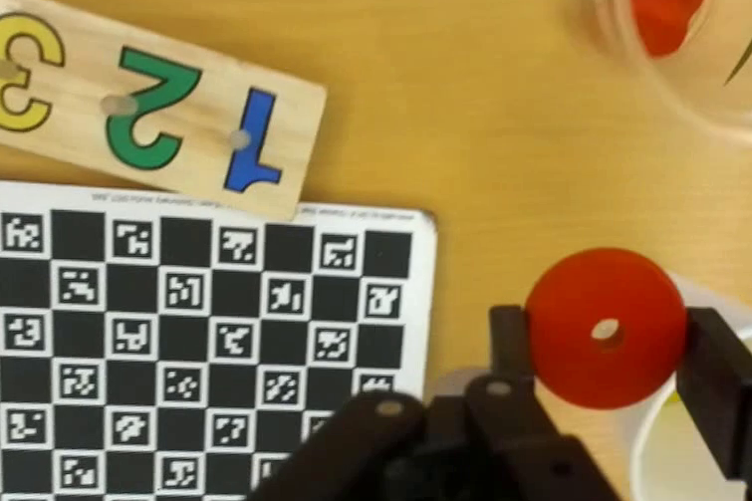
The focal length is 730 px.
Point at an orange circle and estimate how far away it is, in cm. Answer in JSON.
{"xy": [574, 330], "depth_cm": 15.7}
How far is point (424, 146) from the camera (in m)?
0.300
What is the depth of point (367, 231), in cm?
30.0
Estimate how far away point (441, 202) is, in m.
0.308
